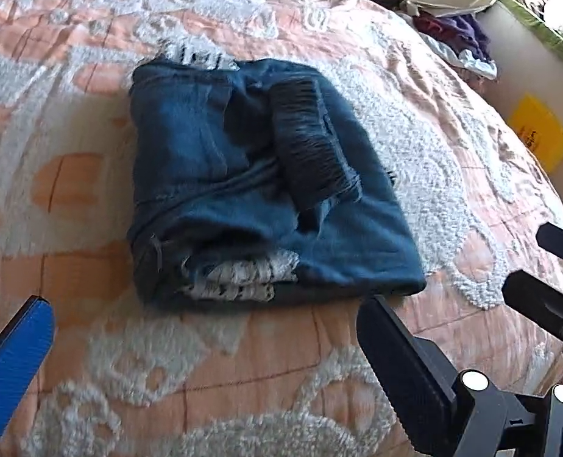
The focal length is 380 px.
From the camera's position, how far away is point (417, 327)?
250 millimetres

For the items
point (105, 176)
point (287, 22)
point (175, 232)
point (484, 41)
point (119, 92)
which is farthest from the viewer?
point (484, 41)

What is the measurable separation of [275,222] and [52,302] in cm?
12.3

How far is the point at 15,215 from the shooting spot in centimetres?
17.9

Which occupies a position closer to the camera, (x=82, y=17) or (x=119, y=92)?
(x=119, y=92)

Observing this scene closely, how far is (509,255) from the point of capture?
33.4cm

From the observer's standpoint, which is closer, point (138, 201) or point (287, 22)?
point (138, 201)

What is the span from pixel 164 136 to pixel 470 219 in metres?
0.295

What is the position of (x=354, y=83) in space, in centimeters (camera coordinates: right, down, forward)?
(9.4, -17.3, 42.9)

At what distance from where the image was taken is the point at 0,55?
243 mm

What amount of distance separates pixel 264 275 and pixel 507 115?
5.837ft

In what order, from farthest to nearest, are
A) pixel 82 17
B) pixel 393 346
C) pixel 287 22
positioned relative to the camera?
pixel 287 22, pixel 82 17, pixel 393 346

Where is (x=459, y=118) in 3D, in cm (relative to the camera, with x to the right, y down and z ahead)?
(25.4, -14.3, 46.5)

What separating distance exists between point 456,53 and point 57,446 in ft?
5.625

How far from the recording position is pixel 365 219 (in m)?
0.257

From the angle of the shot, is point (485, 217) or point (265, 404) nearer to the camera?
point (265, 404)

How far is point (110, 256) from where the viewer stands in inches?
7.61

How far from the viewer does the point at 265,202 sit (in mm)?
186

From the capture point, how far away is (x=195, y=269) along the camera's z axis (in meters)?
0.165

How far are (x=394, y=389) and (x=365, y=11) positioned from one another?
77.5 centimetres

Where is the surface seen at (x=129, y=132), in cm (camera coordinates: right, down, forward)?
(-10.8, -6.9, 24.8)

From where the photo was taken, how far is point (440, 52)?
1.347m

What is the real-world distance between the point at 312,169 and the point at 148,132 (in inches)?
3.59
